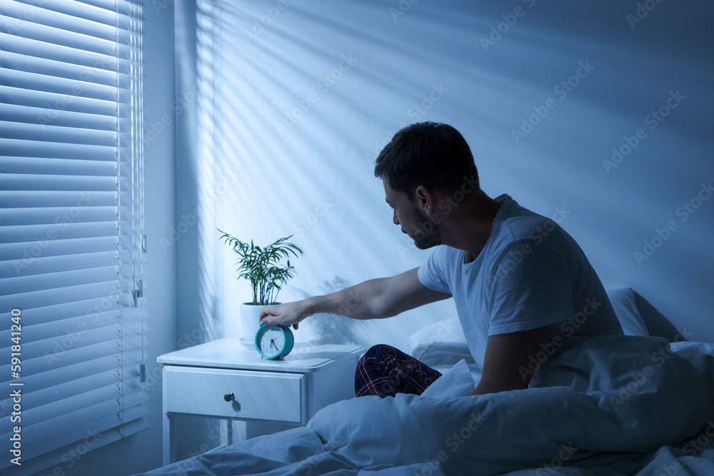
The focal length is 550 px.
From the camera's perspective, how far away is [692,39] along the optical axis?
5.55 feet

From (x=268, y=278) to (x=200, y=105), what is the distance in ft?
2.70

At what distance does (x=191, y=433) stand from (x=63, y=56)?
1513 millimetres

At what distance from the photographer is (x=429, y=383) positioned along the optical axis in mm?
1433

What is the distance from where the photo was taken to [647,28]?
1735 millimetres

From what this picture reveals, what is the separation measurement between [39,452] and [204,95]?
4.72 feet

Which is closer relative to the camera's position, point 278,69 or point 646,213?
point 646,213

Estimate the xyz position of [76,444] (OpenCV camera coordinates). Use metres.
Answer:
(-0.92, 0.68, 1.80)

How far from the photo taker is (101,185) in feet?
6.28

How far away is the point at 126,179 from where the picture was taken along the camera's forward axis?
2031mm

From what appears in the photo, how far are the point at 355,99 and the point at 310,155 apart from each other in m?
0.28

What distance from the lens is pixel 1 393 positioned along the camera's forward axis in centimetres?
155

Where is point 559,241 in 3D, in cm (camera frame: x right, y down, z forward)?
(42, 1, 114)

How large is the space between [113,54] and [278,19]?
64 centimetres

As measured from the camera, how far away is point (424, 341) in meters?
1.75

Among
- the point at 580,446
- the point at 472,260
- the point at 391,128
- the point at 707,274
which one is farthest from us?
the point at 391,128

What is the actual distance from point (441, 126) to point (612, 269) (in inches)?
34.6

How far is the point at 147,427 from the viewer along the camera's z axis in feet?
6.89

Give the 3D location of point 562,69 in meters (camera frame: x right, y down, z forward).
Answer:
(0.69, -0.56, 1.82)

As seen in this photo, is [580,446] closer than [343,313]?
Yes

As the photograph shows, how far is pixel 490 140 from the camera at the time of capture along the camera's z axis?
6.26 feet

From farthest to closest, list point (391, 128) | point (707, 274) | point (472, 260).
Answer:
point (391, 128)
point (707, 274)
point (472, 260)

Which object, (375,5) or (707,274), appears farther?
(375,5)
